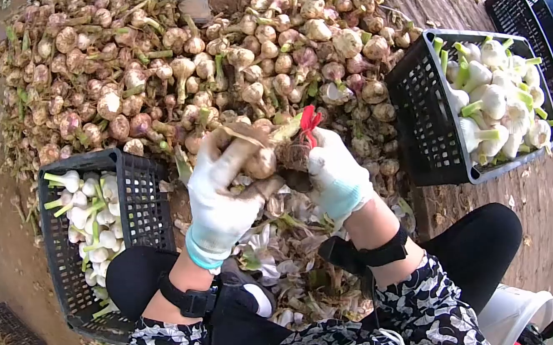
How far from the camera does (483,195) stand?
0.55 meters

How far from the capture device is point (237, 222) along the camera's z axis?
0.818 ft

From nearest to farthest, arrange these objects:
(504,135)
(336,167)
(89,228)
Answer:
(336,167), (504,135), (89,228)

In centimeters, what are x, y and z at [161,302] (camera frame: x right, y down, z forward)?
(-13.1, 15.2, 24.8)

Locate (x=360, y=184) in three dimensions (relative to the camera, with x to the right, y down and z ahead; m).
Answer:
(0.085, 0.012, 0.251)

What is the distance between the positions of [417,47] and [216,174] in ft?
1.46

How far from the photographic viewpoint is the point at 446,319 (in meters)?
0.21

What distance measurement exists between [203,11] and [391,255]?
0.74 m

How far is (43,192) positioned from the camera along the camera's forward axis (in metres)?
0.44

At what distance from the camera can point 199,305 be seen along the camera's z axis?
0.841 feet

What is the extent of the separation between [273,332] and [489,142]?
1.664ft

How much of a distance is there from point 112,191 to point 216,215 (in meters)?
0.42

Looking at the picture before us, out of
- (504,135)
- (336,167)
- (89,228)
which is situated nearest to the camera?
(336,167)

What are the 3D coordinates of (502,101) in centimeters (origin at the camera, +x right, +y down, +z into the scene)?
(39.3, -11.8, 29.8)

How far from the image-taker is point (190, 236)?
262 millimetres

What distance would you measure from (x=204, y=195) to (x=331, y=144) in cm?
14.3

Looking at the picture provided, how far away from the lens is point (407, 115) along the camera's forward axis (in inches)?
21.26

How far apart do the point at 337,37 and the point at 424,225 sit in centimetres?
50.9

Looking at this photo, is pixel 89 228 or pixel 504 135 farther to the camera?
pixel 89 228

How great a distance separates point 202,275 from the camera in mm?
258

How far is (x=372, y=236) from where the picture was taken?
262mm

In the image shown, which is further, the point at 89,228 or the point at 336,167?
the point at 89,228
